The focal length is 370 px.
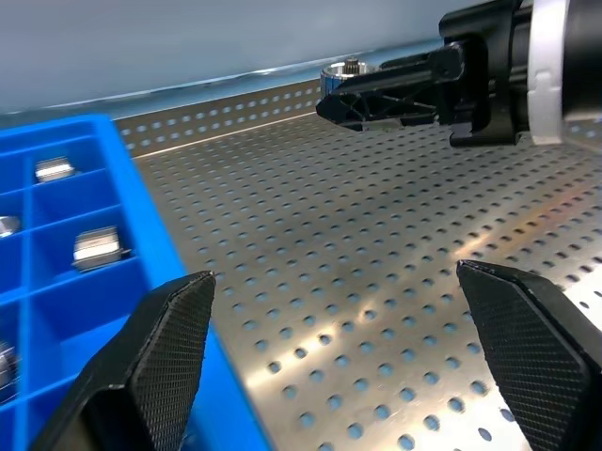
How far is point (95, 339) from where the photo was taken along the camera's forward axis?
223mm

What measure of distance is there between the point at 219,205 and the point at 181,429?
0.934 feet

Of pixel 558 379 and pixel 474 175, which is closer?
pixel 558 379

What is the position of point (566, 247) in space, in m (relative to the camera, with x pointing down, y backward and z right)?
(0.015, -0.303, 0.212)

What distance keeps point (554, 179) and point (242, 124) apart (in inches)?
14.09

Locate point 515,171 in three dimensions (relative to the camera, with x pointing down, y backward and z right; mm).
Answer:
(-61, -396, 224)

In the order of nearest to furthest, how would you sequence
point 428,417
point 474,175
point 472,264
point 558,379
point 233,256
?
point 558,379
point 472,264
point 428,417
point 233,256
point 474,175

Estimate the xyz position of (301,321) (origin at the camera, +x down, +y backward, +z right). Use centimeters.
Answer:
(6.1, -24.5, -0.2)

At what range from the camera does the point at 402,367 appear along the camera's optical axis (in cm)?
21.9

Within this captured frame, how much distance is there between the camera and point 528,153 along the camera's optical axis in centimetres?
42.7

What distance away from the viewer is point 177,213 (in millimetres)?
338

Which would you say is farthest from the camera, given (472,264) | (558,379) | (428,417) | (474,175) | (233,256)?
(474,175)

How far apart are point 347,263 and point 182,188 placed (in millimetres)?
188

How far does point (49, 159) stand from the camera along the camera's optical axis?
31.1cm

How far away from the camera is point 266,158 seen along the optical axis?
1.378 ft

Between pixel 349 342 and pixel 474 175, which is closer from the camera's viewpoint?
pixel 349 342

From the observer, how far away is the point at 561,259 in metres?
0.292

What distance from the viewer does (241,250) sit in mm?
300

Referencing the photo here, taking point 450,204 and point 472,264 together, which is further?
point 450,204

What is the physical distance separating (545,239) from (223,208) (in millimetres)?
278

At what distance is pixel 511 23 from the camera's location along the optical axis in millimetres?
148

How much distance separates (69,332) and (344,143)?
1.114 feet

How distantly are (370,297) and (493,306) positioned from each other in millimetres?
173
